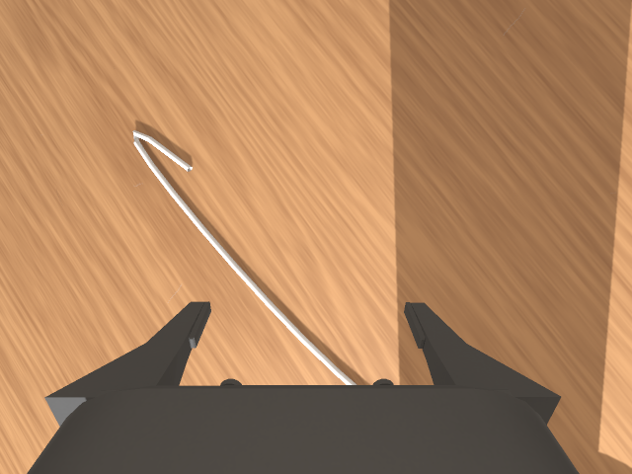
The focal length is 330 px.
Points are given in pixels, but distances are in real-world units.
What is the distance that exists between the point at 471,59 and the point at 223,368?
0.246 metres

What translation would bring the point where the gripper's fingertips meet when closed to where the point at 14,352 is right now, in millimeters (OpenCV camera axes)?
(-233, 63, 128)

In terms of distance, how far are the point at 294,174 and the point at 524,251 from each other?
0.142m

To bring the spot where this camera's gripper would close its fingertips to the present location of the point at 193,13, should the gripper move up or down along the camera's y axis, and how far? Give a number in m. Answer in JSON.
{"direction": "up", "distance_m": 0.179}

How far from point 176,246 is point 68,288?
9.6 centimetres

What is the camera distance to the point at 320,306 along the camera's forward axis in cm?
20.7

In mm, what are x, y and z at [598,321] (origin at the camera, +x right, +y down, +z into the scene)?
(153, 46, 177)

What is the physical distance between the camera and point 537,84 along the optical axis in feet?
0.595

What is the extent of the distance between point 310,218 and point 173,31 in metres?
0.162

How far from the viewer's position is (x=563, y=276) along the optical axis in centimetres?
18.0

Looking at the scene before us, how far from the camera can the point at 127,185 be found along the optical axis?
23.3 cm

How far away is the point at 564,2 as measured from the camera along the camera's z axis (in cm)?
17.8

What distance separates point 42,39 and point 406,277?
31.7 centimetres

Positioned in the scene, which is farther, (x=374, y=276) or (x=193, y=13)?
(x=193, y=13)

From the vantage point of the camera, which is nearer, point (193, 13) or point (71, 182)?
point (193, 13)

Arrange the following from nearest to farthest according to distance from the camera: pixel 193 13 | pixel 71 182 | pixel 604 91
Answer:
pixel 604 91, pixel 193 13, pixel 71 182

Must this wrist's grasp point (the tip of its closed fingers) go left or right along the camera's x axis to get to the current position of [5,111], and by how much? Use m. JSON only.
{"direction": "left", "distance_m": 0.239}

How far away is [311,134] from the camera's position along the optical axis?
20.7 cm

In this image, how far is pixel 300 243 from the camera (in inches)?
8.22

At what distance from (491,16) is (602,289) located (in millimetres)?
164

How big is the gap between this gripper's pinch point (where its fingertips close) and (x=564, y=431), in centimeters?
17.1

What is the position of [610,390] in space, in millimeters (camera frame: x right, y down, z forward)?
(159, 83, 176)

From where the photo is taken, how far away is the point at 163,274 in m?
0.228

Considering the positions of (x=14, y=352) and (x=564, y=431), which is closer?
(x=564, y=431)

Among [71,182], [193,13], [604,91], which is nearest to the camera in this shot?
[604,91]

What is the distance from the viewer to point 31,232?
0.251 meters

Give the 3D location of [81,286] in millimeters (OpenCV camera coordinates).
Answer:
(-174, 37, 242)
